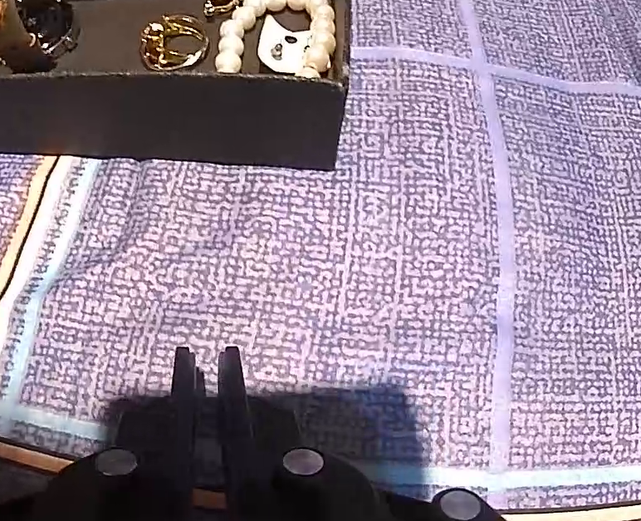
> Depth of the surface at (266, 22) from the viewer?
7.2 inches
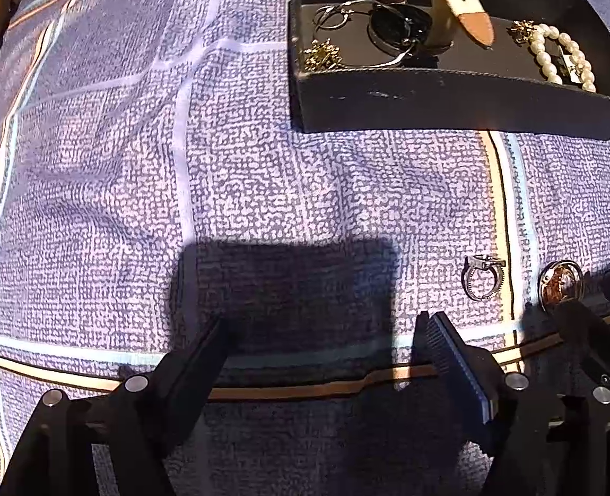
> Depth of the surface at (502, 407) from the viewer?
2.6 inches
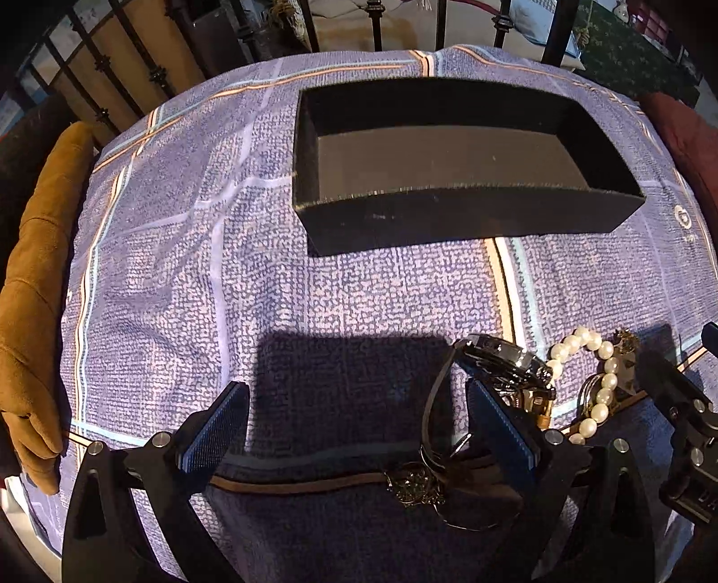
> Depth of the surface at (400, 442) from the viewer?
4.2 inches
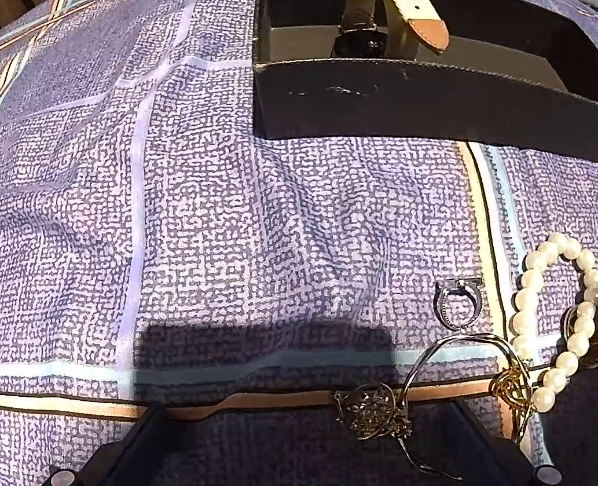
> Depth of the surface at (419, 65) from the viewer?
4.5 inches
